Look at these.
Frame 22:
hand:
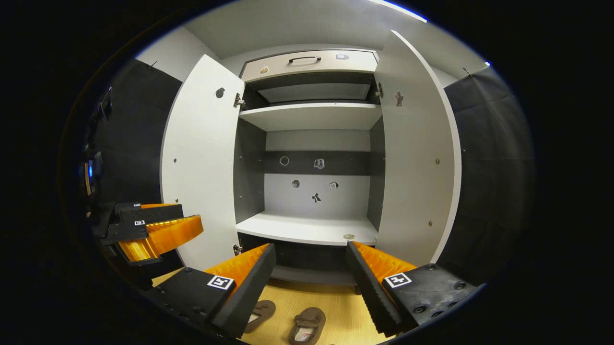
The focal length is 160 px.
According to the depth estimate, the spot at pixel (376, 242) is 15 inches from the camera.
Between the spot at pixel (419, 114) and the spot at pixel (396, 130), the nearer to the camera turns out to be the spot at pixel (419, 114).
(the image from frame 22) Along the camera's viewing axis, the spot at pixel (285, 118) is 21 inches out.
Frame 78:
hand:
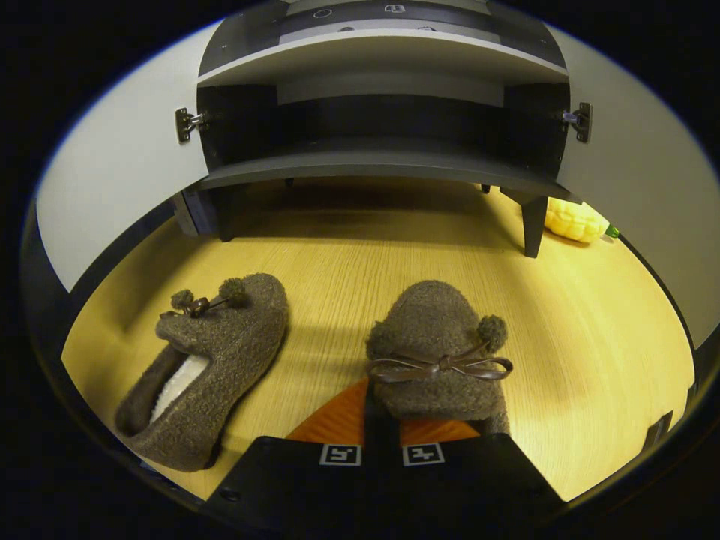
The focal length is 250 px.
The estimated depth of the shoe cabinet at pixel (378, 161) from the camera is 9 inches.
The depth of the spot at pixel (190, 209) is 13 inches.
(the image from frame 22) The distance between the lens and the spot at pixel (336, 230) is 20 inches.
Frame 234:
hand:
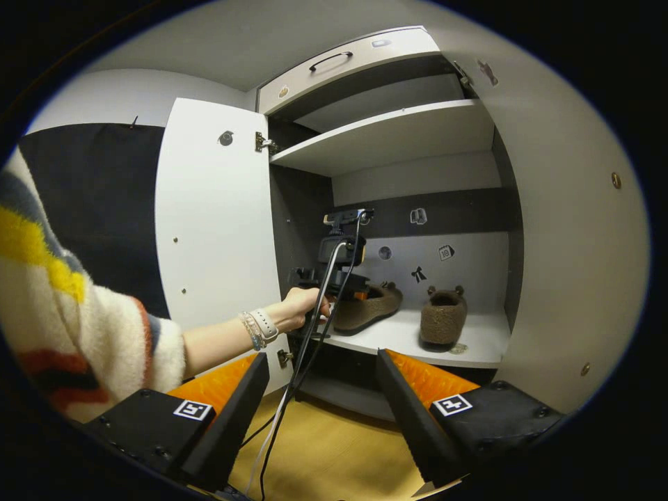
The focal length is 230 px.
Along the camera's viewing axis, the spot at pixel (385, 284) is 24 inches out.
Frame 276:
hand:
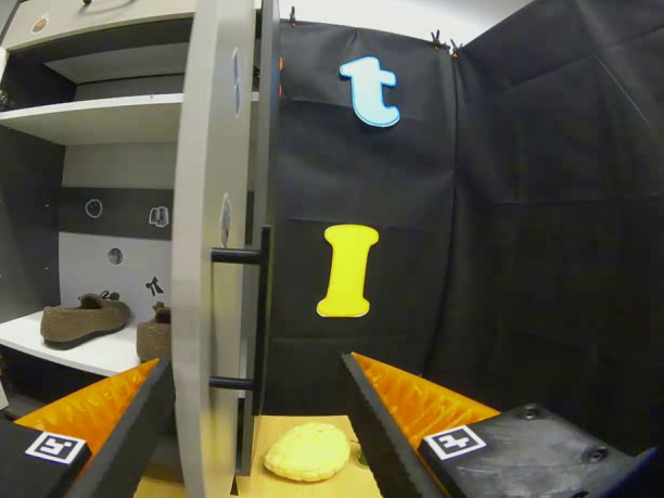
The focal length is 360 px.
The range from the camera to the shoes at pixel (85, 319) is 19 inches.
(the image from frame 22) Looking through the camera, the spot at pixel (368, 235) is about 17 inches away.
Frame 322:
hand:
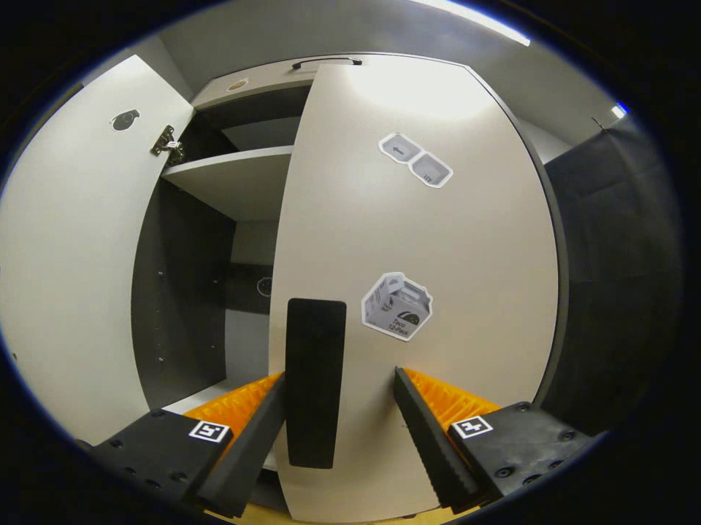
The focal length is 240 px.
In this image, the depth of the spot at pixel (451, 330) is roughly 6 inches.
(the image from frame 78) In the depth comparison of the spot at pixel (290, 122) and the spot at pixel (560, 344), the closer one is the spot at pixel (560, 344).
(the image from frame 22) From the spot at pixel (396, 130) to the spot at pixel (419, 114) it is 5 inches.
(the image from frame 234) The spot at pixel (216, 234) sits 14 inches from the camera.
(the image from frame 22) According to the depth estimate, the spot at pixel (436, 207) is 6 inches from the camera.
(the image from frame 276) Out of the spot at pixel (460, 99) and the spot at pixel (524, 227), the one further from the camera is the spot at pixel (460, 99).
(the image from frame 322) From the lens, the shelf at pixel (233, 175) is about 11 inches away.
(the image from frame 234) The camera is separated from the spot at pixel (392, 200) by 24 inches.
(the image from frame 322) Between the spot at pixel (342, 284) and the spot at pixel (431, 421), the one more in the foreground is the spot at pixel (431, 421).
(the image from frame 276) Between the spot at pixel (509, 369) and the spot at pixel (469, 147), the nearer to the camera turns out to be the spot at pixel (509, 369).
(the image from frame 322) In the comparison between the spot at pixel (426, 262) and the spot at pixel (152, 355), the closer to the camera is the spot at pixel (426, 262).
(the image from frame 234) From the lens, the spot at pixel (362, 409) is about 14 inches away.
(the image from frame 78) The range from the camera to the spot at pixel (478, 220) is 13 inches.
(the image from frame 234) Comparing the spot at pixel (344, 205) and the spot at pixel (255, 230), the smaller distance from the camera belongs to the spot at pixel (255, 230).
